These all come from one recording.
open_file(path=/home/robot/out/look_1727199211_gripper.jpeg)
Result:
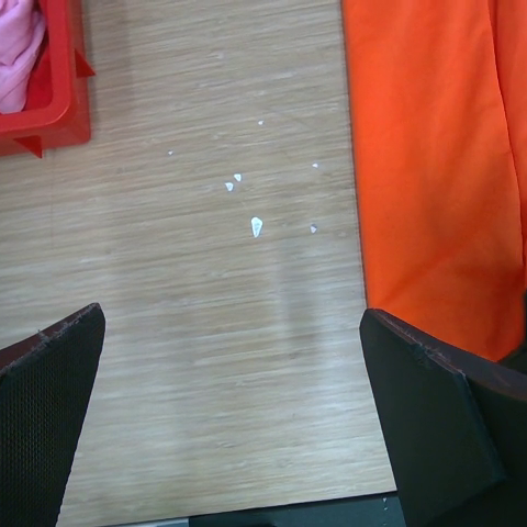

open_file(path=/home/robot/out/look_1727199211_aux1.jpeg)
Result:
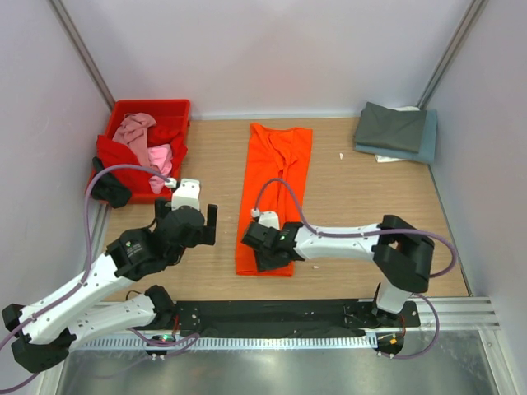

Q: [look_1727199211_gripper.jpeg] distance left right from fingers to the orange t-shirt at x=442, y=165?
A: right by 6.5 in
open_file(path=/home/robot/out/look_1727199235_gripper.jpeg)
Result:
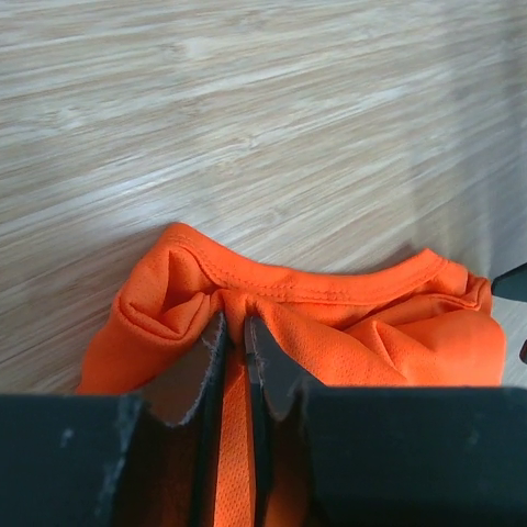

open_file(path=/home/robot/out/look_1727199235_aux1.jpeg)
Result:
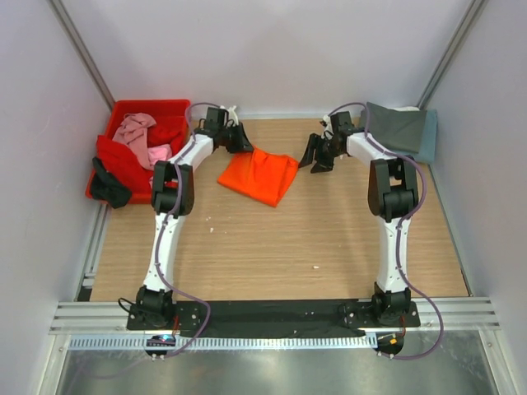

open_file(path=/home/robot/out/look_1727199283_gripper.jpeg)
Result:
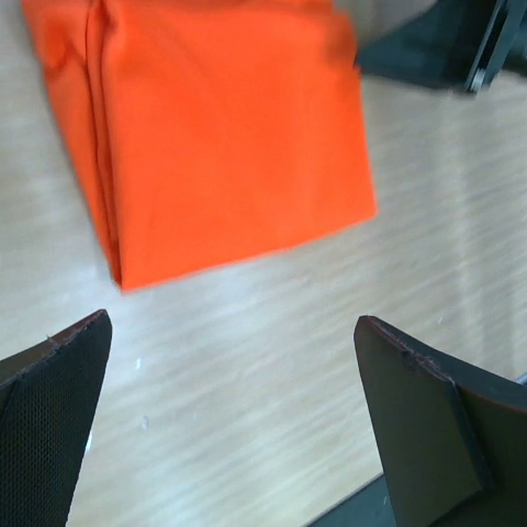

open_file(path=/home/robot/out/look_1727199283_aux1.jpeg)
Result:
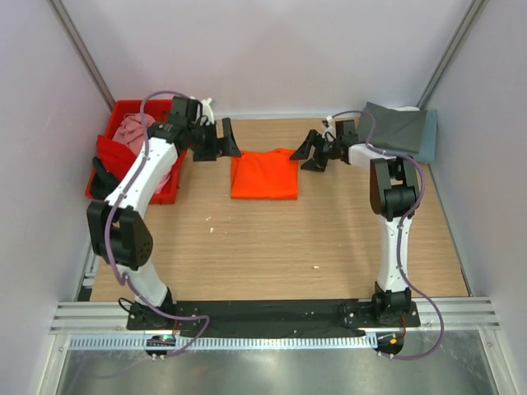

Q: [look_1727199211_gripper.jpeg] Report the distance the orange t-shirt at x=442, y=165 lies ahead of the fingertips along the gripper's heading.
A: ~7.9 in
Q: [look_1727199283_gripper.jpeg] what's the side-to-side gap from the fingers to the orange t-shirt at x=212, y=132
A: left by 0.8 in
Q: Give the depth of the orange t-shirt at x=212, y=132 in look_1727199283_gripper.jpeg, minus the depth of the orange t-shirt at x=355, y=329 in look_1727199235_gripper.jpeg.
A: 5.3 in
